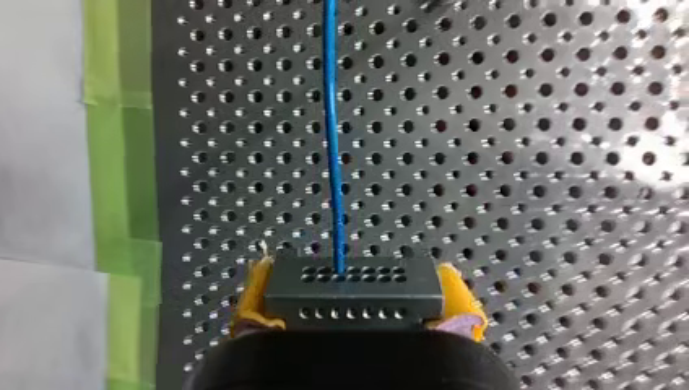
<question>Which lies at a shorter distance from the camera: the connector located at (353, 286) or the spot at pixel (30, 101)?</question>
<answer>connector located at (353, 286)</answer>
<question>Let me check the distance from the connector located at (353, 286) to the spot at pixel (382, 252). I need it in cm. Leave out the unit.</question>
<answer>21.8</answer>
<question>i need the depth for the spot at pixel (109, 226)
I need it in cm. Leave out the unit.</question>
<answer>35.4</answer>
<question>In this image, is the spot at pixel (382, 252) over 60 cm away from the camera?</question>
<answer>Nope</answer>
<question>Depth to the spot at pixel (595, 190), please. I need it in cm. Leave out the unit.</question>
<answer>29.4</answer>
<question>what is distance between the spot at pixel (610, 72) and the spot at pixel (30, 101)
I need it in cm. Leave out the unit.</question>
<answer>38.7</answer>
